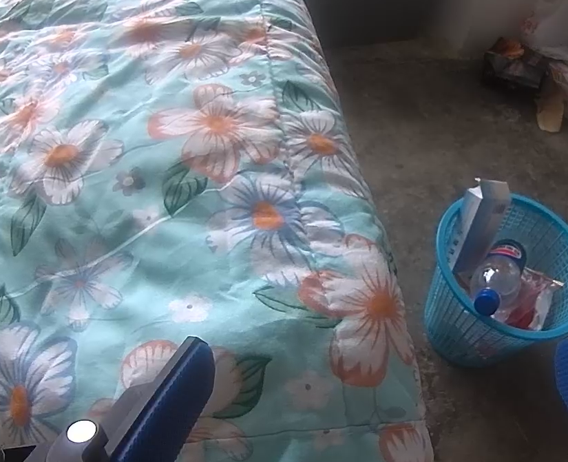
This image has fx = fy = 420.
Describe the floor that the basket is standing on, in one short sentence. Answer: The basket stands on a bare, grey-brown floor that looks like concrete.
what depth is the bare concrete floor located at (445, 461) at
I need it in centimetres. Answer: around 55.1 cm
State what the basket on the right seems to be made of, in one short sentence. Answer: The basket seems to be made of blue plastic.
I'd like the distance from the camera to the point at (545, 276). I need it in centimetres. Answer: around 57.9 cm
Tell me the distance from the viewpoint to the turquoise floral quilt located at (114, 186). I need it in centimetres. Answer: around 21.3 cm
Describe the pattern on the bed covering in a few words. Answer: Large flowers with orange centres and green leaves
